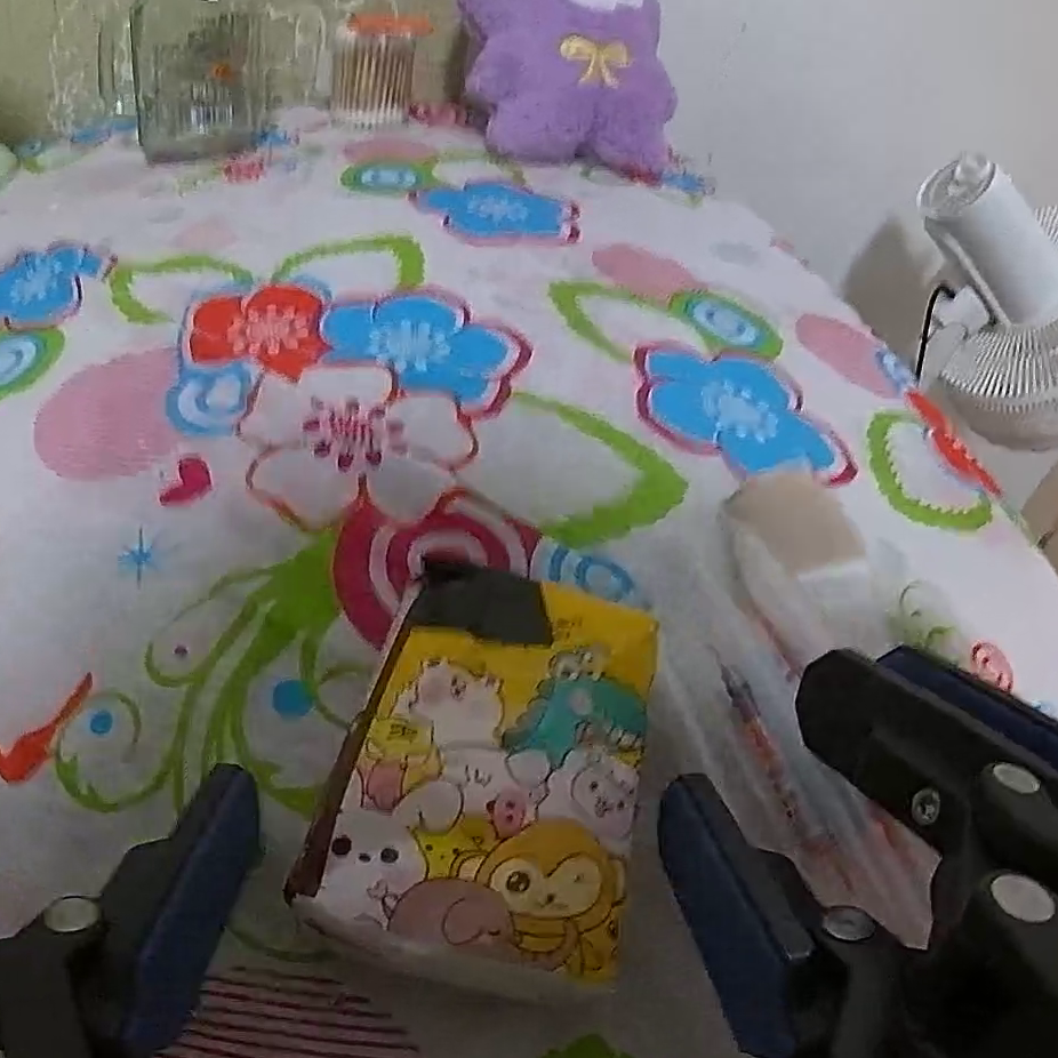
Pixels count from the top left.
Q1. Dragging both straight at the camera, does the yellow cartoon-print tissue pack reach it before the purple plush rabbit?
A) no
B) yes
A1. B

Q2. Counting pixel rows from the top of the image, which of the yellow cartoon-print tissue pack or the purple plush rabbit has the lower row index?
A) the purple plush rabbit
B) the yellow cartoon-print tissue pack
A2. A

